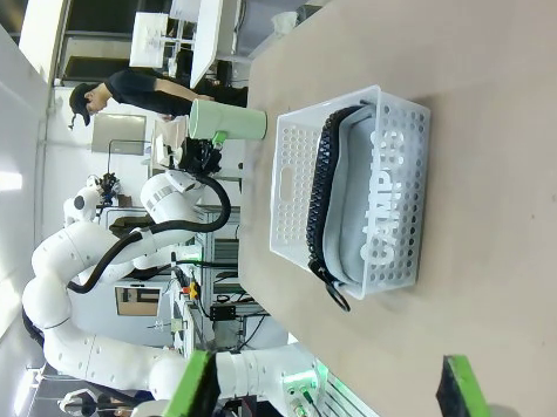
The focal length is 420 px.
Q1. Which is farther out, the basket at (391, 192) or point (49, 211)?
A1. point (49, 211)

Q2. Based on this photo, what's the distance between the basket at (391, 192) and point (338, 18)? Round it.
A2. approximately 36 cm

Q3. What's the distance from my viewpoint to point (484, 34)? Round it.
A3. approximately 35 cm

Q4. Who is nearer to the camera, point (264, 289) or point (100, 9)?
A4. point (264, 289)

